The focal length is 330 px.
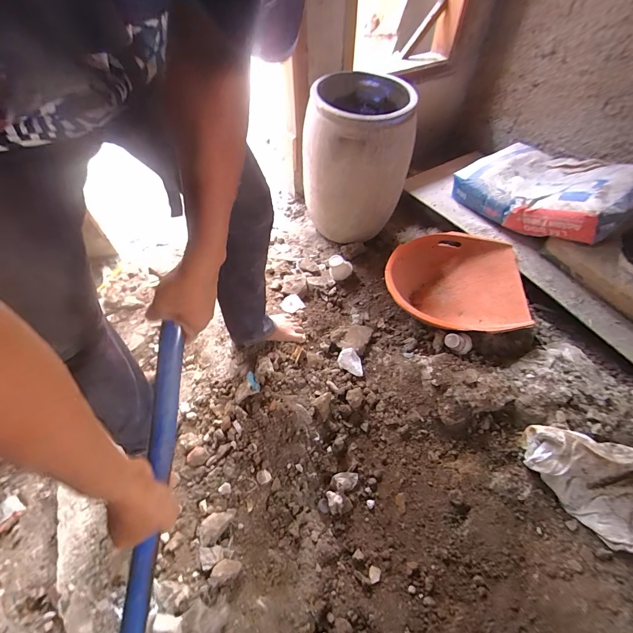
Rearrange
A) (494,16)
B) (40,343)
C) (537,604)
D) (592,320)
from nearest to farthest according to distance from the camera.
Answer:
(40,343), (537,604), (592,320), (494,16)

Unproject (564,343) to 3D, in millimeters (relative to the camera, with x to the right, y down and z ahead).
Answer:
(703, 76, 922)

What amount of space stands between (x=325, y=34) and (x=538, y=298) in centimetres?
111.0

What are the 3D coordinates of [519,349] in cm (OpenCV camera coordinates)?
(60.1, 9.9, 96.7)

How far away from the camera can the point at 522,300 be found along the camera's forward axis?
0.936 meters

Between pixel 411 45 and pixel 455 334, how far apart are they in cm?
116.5

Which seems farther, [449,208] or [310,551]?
[449,208]

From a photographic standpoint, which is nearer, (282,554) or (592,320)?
(282,554)

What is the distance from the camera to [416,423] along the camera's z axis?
903 mm

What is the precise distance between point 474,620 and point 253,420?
62.0 cm

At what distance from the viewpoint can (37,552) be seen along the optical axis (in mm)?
752

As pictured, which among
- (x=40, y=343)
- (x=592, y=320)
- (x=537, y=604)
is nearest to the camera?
(x=40, y=343)

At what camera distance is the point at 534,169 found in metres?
1.220

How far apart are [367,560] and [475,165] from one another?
132.6 cm

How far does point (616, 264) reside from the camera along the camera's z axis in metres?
0.828

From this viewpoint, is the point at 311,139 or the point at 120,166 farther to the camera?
the point at 120,166

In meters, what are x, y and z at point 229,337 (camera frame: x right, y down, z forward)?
(-0.269, 0.066, 1.003)

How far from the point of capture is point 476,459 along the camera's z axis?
84.2cm

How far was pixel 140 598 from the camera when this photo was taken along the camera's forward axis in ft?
1.345

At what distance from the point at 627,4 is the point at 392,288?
1010mm

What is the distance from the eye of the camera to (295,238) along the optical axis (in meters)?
1.370

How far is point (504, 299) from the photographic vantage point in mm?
958

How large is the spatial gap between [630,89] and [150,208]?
1767mm
